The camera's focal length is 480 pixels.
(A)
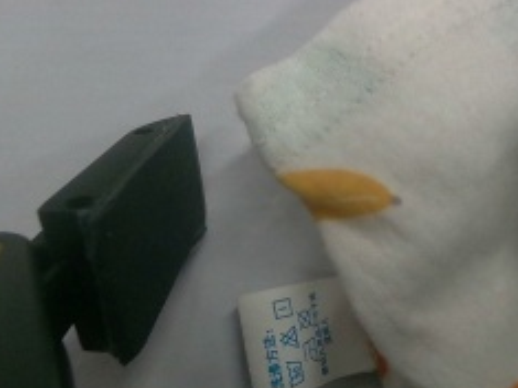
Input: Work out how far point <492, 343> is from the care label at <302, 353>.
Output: about 3.8 cm
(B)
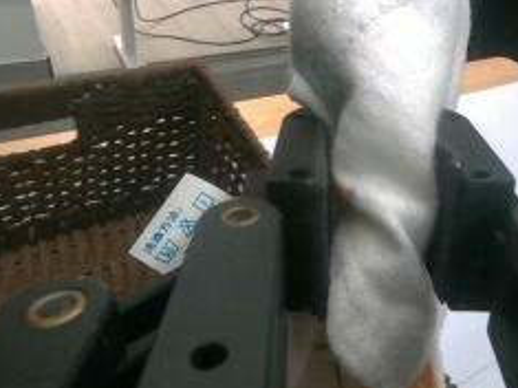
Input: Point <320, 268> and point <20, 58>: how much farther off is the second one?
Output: about 161.5 cm
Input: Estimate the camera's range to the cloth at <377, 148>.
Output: about 8.7 cm
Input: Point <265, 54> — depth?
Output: about 216.0 cm
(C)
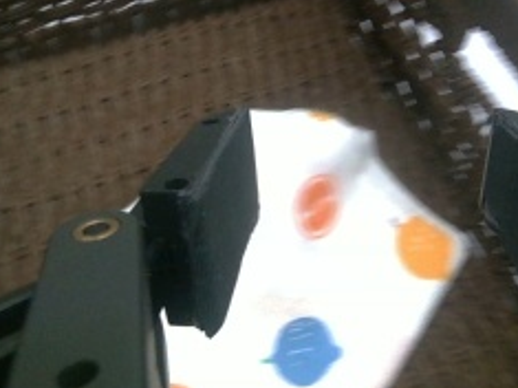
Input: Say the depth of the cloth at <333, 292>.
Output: about 22.0 cm
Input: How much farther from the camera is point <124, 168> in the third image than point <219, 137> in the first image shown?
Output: 15.6 cm
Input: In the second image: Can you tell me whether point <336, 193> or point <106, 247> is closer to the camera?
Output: point <336, 193>
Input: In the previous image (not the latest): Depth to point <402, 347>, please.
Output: about 8.8 cm
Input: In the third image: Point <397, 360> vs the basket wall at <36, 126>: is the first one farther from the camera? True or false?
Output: false
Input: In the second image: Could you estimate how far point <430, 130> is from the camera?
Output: about 8.8 cm
